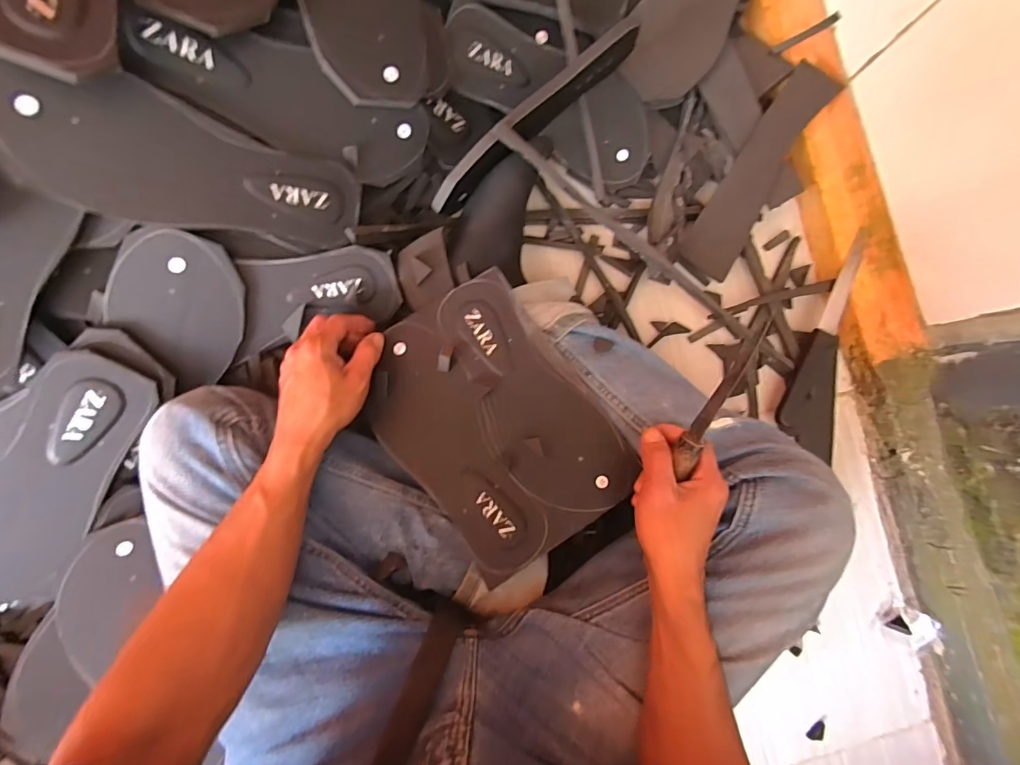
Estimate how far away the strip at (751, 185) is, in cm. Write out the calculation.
Opposite edges: (821, 69), (695, 271)
Physical size ~ 27.5 cm
Apparent size = sqrt((821 - 695)**2 + (271 - 69)**2) = 238 px
Focal length ~ 470 px
Depth = focal length * physical size / apparent size = 470 * 27.5 / 238 = 54.3 cm
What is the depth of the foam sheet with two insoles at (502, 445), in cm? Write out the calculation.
Opposite edges: (412, 313), (579, 532)
Physical size ~ 25.6 cm
Apparent size = sqrt((579 - 412)**2 + (532 - 313)**2) = 275 px
Depth = focal length * physical size / apparent size = 470 * 25.6 / 275 = 43.8 cm
